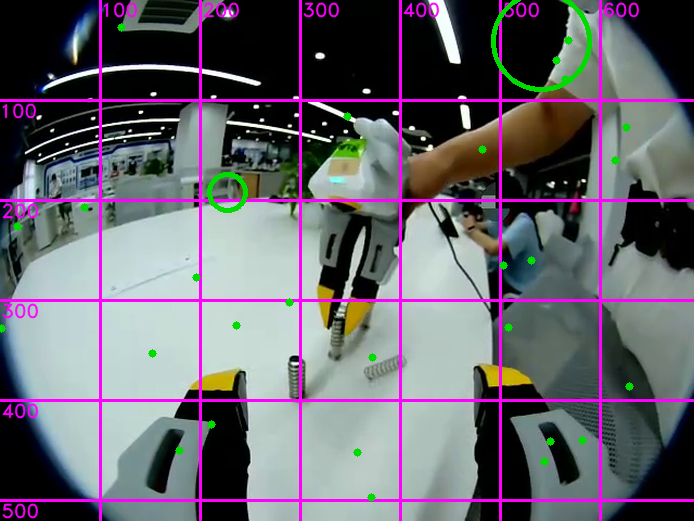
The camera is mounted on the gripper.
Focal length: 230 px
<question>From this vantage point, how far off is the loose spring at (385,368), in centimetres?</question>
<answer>25.7 cm</answer>
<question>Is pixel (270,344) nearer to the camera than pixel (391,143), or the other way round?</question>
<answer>pixel (391,143)</answer>
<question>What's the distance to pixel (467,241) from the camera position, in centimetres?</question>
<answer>97.4 cm</answer>
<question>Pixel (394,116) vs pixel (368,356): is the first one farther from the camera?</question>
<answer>yes</answer>
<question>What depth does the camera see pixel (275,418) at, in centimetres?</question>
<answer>17.3 cm</answer>
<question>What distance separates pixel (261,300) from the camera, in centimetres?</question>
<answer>34.9 cm</answer>
